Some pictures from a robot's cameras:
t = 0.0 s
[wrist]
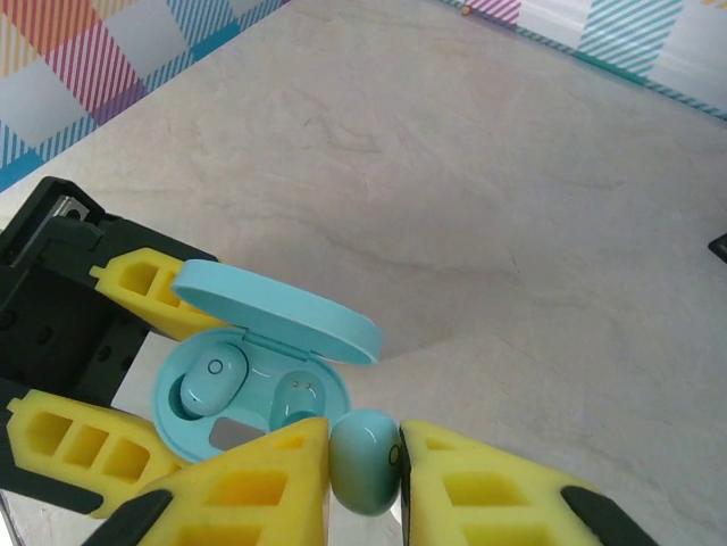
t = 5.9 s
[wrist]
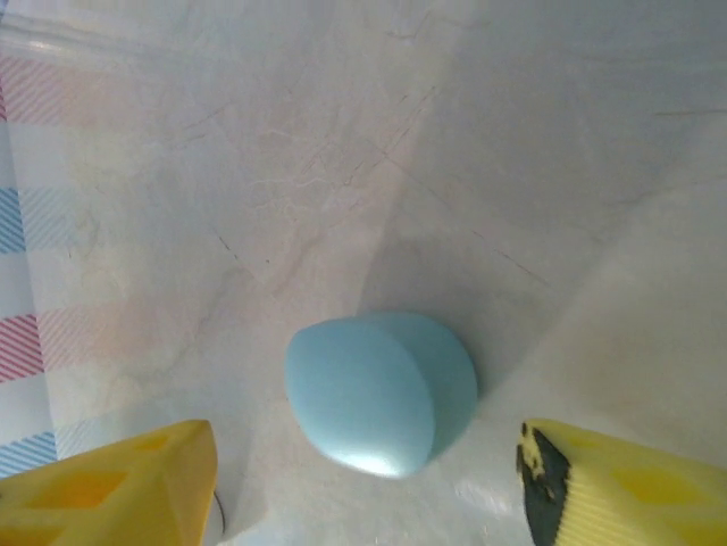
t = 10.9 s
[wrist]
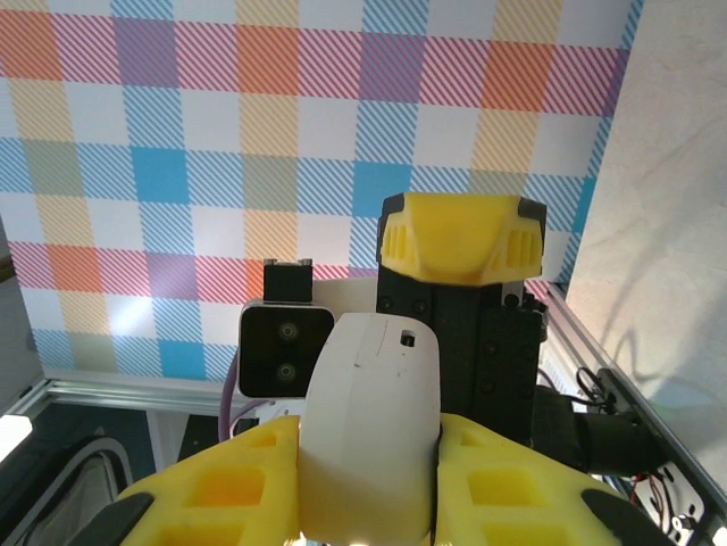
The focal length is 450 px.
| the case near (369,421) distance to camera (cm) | 7.6 |
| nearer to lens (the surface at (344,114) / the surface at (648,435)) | surface at (648,435) |
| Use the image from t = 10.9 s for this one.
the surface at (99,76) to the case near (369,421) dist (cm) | 75.9 |
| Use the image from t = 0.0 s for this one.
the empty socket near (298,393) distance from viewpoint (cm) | 13.2 |
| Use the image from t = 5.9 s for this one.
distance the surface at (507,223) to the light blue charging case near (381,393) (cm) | 5.2 |
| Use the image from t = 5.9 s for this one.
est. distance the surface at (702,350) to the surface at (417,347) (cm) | 5.6 |
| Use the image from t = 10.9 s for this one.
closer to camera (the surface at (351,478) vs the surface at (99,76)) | surface at (351,478) |
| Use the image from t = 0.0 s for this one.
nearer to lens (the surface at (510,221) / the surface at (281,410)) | surface at (281,410) |
